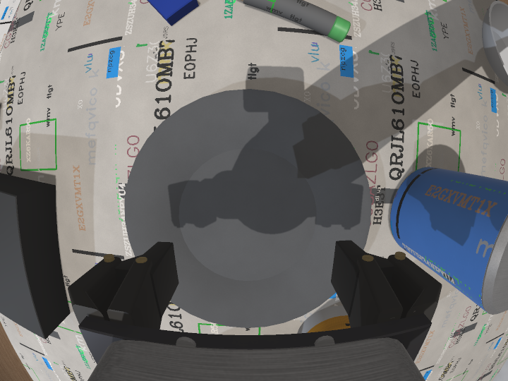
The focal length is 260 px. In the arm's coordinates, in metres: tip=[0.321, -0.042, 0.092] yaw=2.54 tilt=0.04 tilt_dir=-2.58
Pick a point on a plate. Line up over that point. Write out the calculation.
Plate: pixel (248, 204)
Where the gripper would land: (252, 224)
Gap right in the image ≈ -0.003 m
Gap up in the image ≈ 0.014 m
Image right, in the arm's axes = (cos(yaw), sin(yaw)) = (cos(2.54), sin(2.54)) = (-0.824, 0.566)
Image up, in the arm's axes = (-sin(yaw), cos(yaw)) = (-0.566, -0.824)
Move = gap right · image right + gap up · image up = -0.003 · (-0.824, 0.566) + 0.014 · (-0.566, -0.824) = (-0.005, -0.013) m
New position = tip + move = (0.321, -0.042) + (-0.005, -0.013) = (0.316, -0.055) m
Distance to move = √((-0.005)² + (-0.013)²) = 0.014 m
Lined up before moving (within 0.02 m)? 0.014 < 0.02, so yes
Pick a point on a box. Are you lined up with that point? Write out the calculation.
Box: pixel (30, 256)
Where the gripper would land: (252, 224)
Gap right in the image ≈ -0.179 m
Gap up in the image ≈ -0.021 m
Image right, in the arm's axes = (cos(yaw), sin(yaw)) = (cos(2.54), sin(2.54)) = (-0.824, 0.566)
Image up, in the arm's axes = (-sin(yaw), cos(yaw)) = (-0.566, -0.824)
Move = gap right · image right + gap up · image up = -0.179 · (-0.824, 0.566) + (-0.021) · (-0.566, -0.824) = (0.159, -0.084) m
New position = tip + move = (0.321, -0.042) + (0.159, -0.084) = (0.480, -0.126) m
Distance to move = √(0.159² + (-0.084)²) = 0.180 m
Lined up (within 0.02 m)? 0.180 ≥ 0.02, so no
